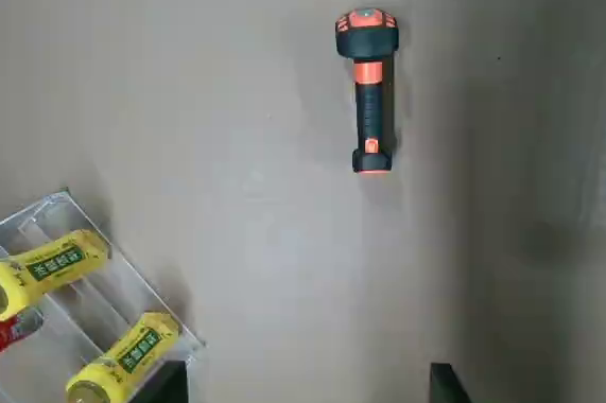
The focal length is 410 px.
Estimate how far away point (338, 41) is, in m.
0.461
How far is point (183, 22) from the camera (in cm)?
51.8
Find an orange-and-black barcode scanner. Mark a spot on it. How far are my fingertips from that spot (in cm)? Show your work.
Where the fingertips would meet: at (311, 368), depth ≈ 15.6 cm
Orange-and-black barcode scanner: at (367, 35), depth ≈ 44.4 cm
Ahead = object depth - fingertip depth = 44.4 - 15.6 = 28.8 cm
Right of the fingertips ≈ 4.6 cm
Down from the fingertips ≈ -26.7 cm
Distance = √(ahead² + right² + down²) = √(28.8² + 4.6² + (-26.7)²) = 39.5 cm
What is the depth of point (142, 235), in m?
0.596
